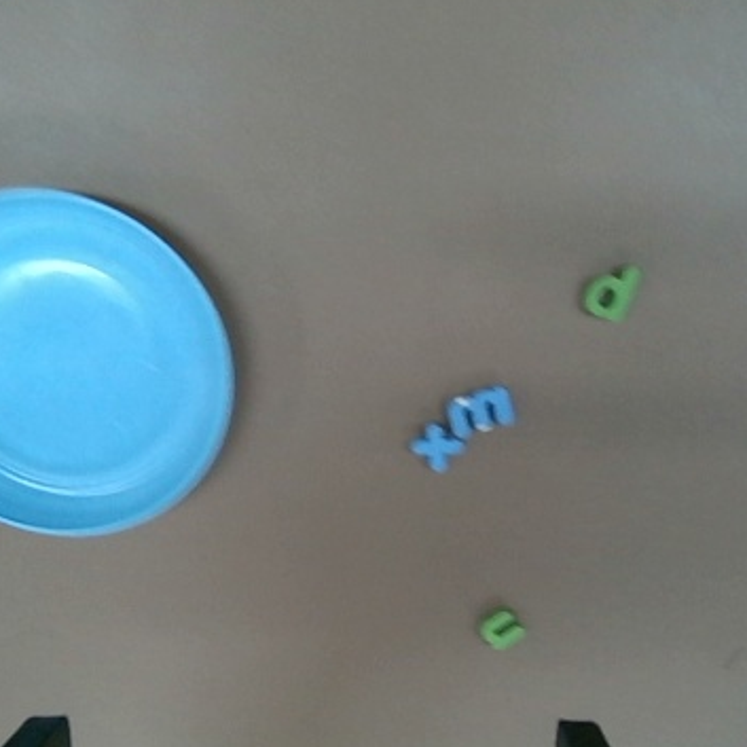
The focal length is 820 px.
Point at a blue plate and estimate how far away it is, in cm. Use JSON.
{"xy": [49, 352], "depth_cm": 47.6}
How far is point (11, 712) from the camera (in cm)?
56.6
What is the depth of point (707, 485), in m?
0.529
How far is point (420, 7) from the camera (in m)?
0.426
